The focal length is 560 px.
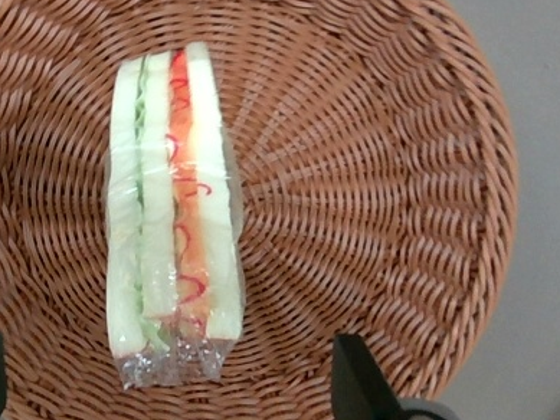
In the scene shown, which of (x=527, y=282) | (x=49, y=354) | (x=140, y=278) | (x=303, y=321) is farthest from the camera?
(x=527, y=282)

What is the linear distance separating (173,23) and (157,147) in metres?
0.09

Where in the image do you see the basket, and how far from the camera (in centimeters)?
(370, 171), 31.0 centimeters

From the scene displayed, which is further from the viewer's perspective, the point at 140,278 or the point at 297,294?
the point at 297,294

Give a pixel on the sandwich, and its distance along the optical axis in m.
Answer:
(173, 213), 0.218 m

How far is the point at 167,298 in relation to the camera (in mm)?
200

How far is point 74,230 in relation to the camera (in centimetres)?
30.0

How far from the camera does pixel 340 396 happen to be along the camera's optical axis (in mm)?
142

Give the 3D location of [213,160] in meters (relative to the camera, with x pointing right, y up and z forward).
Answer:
(-0.028, 0.021, 0.233)

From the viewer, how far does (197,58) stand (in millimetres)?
262

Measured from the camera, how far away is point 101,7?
269mm

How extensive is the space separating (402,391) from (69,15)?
0.825ft

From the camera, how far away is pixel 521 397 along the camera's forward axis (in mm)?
372

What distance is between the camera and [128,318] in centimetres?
19.8

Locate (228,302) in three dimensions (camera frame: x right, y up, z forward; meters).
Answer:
(-0.019, -0.033, 0.205)

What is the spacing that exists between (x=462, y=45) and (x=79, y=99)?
7.58 inches

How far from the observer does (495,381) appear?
367 mm

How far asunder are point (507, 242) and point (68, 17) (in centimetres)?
24.0

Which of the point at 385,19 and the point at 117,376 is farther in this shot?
the point at 117,376
